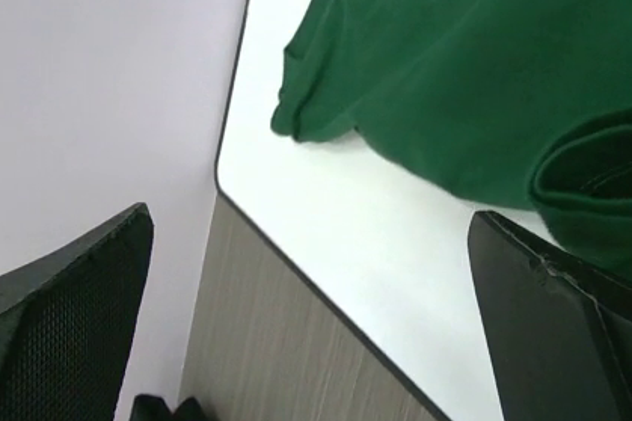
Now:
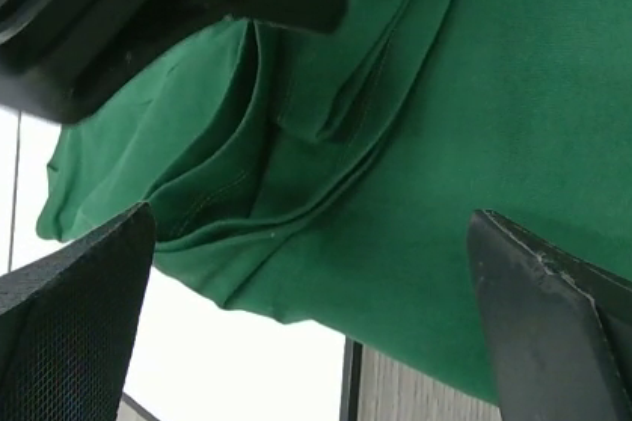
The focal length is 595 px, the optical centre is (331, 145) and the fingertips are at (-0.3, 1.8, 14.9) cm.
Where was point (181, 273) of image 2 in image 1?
[603, 248]
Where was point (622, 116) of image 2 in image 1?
out of view
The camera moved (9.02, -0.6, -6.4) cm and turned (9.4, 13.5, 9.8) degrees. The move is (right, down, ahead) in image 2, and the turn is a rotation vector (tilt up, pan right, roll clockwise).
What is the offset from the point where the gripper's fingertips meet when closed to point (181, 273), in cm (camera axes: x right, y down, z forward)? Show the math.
Match in image 1: (603, 248)
Lens distortion: small
Without the rotation = (603, 248) rotated by (-9.4, -13.5, -9.8) degrees = (475, 305)
Shift in x = 475 - 181 = 294 px
Pixels from centre = 475 - 331 = 144 px
Depth = (focal length × move right - pixels from centre × move ahead) / shift = (595 × 9.02 - 144 × (-6.4)) / 294 = (5366.9 - (-921.6)) / 294 = 6288.5 / 294 = 21.4 cm
Right of the camera = (x - centre x) × depth / focal length = (181 - 331) × 21.4 / 595 = -5.4 cm
Down from the camera = (y - centre y) × depth / focal length = (273 - 145) × 21.4 / 595 = 4.6 cm
Offset = (right, down, depth) - fingertips = (-5.4, 4.6, 21.4) - (-0.3, 1.8, 14.9) = (-5.1, 2.8, 6.5) cm
If I closed now, would that point be between the fingertips? no
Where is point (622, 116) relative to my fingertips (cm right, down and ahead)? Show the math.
Match in image 1: out of view, so can't triangulate
Depth by eye ≈ 15.4 cm
Right of the camera = (x - centre x) × depth / focal length = (622 - 331) × 15.4 / 595 = 7.5 cm
Down from the camera = (y - centre y) × depth / focal length = (116 - 145) × 15.4 / 595 = -0.8 cm
Offset = (right, down, depth) - fingertips = (7.5, -0.8, 15.4) - (-0.3, 1.8, 14.9) = (7.8, -2.6, 0.5) cm
If I closed now, would that point be between the fingertips? no
